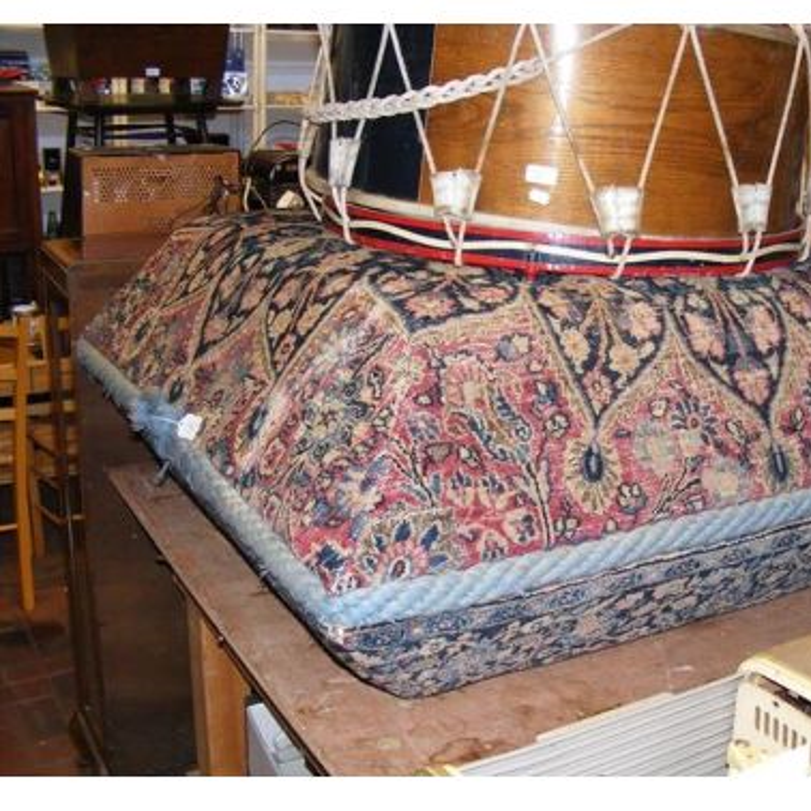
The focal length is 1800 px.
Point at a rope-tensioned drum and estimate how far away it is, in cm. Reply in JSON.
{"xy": [606, 196], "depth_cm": 138.3}
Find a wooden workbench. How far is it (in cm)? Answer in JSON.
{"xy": [470, 711], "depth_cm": 135.5}
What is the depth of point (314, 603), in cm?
122.4
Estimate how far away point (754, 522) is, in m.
1.383
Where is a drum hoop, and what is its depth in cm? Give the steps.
Location: (524, 224)
Edge pixels: (318, 177), (794, 232)
Apparent size = sqrt((794 - 318)^2 + (232 - 177)^2) = 479 px
Actual size ≈ 38.2 cm
Depth = focal length * actual size / apparent size = 1800 * 38.2 / 479 = 143.5 cm
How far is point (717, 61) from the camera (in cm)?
139.9
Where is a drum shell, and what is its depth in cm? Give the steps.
Location: (597, 125)
Edge pixels: (370, 125), (803, 129)
Apparent size = sqrt((803 - 370)^2 + (129 - 125)^2) = 433 px
Actual size ≈ 33.7 cm
Depth = focal length * actual size / apparent size = 1800 * 33.7 / 433 = 140.1 cm
